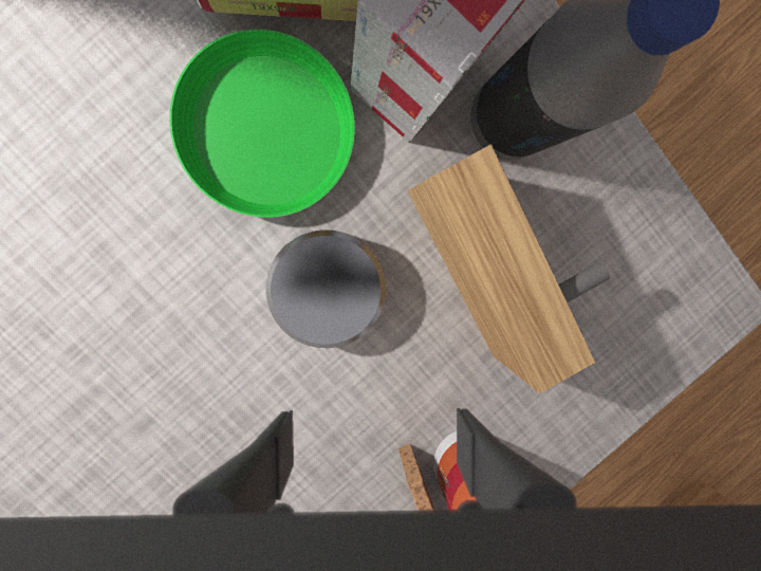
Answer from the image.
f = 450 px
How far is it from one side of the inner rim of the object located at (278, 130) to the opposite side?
roughly 12 cm
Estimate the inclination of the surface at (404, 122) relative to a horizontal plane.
roughly 90 degrees
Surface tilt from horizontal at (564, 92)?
roughly 61 degrees
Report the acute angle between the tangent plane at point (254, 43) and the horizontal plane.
roughly 65 degrees
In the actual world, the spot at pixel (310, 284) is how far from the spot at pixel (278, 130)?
roughly 12 cm
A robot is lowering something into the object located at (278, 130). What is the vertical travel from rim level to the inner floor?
roughly 2 cm
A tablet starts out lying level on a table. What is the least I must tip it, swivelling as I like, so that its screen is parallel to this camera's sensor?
roughly 9 degrees
